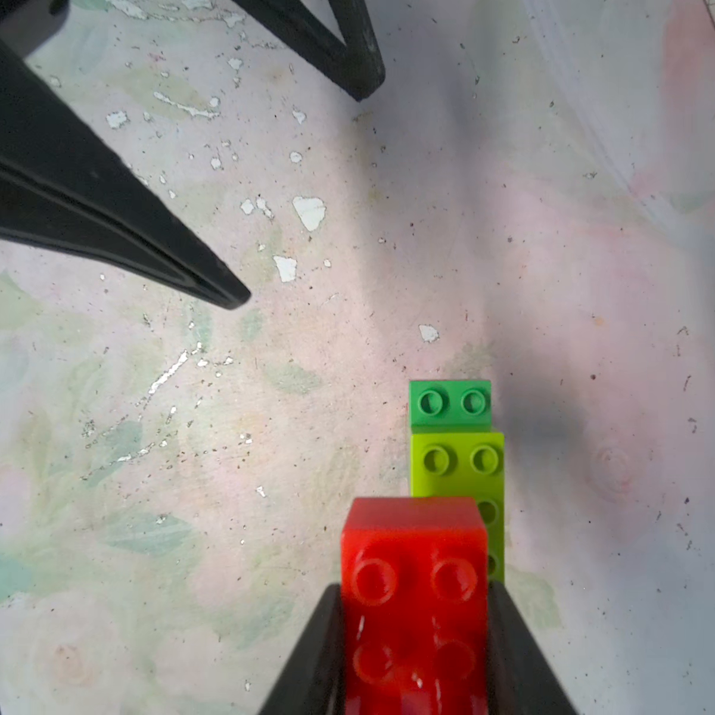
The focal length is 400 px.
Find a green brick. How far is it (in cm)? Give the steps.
Pixel: (448, 406)
Edge pixels: (408, 407), (491, 406)
Size in pixels = sqrt((491 - 408)**2 + (407 - 406)**2) = 83 px
Physical size ~ 2.9 cm
Depth = focal length * physical size / size in pixels = 400 * 2.9 / 83 = 14.0 cm
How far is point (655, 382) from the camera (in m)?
0.26
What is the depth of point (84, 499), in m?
0.25
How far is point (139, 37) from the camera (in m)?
0.25
